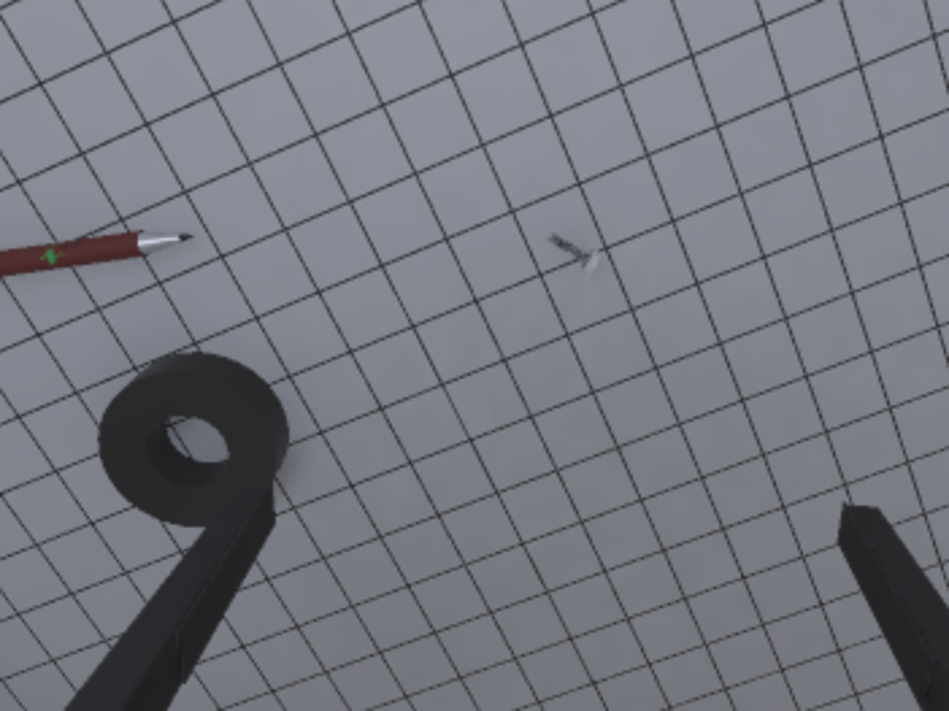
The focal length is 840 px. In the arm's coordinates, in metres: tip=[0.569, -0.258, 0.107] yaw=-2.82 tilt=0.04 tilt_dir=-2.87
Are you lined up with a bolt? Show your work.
Bolt: pixel (577, 252)
Spot straight below the gripper: (544, 252)
Error right in the picture ≈ 0.012 m
Error up in the picture ≈ 0.002 m
Picture right, in the arm's axes = (cos(yaw), sin(yaw)) = (cos(-2.82), sin(-2.82)) = (-0.949, -0.316)
Picture up, in the arm's axes = (-sin(yaw), cos(yaw)) = (0.316, -0.949)
Move = error right × picture right + error up × picture up = 0.012 × (-0.949, -0.316) + 0.002 × (0.316, -0.949) = (-0.011, -0.006) m
New position = tip + move = (0.569, -0.258) + (-0.011, -0.006) = (0.558, -0.264) m
Length of the move = √((-0.011)² + (-0.006)²) = 0.013 m
Lined up (within 0.02 m)? 0.013 < 0.02, so yes
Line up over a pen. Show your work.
Pen: pixel (31, 258)
Spot straight below the gripper: (544, 252)
Error right in the picture ≈ -0.194 m
Error up in the picture ≈ -0.001 m
Picture right, in the arm's axes = (cos(yaw), sin(yaw)) = (cos(-2.82), sin(-2.82)) = (-0.949, -0.316)
Picture up, in the arm's axes = (-sin(yaw), cos(yaw)) = (0.316, -0.949)
Move = error right × picture right + error up × picture up = -0.194 × (-0.949, -0.316) + (-0.001) × (0.316, -0.949) = (0.184, 0.062) m
New position = tip + move = (0.569, -0.258) + (0.184, 0.062) = (0.753, -0.196) m
Length of the move = √(0.184² + 0.062²) = 0.194 m
Lined up already (within 0.02 m)? 0.194 ≥ 0.02, so no
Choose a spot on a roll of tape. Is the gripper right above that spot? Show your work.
Roll of tape: pixel (171, 471)
Spot straight below the gripper: (544, 252)
Error right in the picture ≈ -0.150 m
Error up in the picture ≈ -0.090 m
Picture right, in the arm's axes = (cos(yaw), sin(yaw)) = (cos(-2.82), sin(-2.82)) = (-0.949, -0.316)
Picture up, in the arm's axes = (-sin(yaw), cos(yaw)) = (0.316, -0.949)
Move = error right × picture right + error up × picture up = -0.150 × (-0.949, -0.316) + (-0.090) × (0.316, -0.949) = (0.114, 0.133) m
New position = tip + move = (0.569, -0.258) + (0.114, 0.133) = (0.683, -0.125) m
Length of the move = √(0.114² + 0.133²) = 0.175 m
Lined up (within 0.02 m)? 0.175 ≥ 0.02, so no
